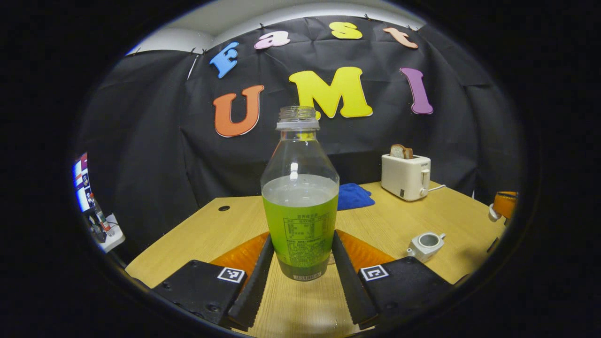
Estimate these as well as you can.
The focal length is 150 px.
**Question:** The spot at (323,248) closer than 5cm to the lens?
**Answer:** No.

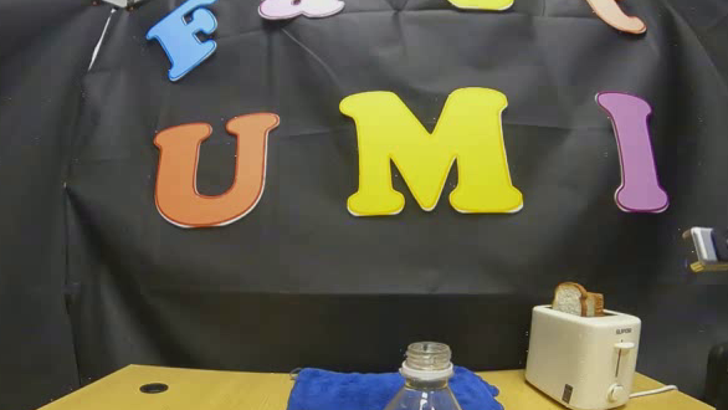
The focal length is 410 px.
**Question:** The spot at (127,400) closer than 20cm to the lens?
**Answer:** No.

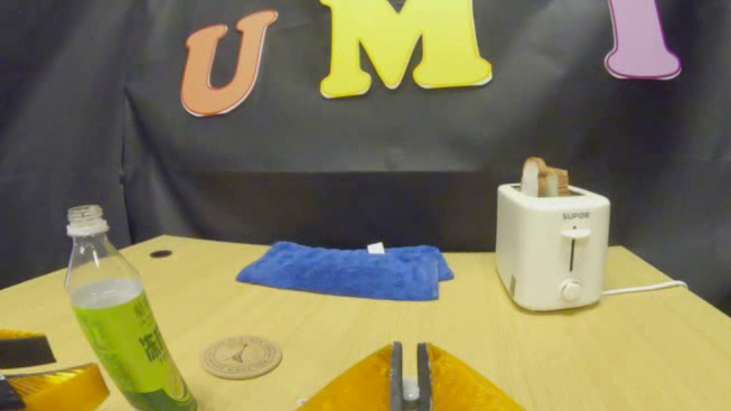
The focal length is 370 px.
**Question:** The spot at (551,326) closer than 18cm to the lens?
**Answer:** No.

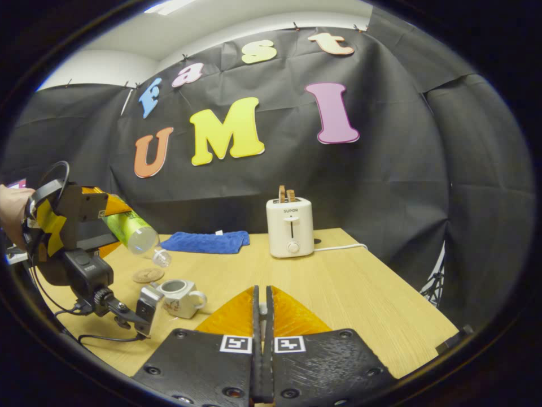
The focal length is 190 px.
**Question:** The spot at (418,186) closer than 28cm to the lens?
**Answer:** No.

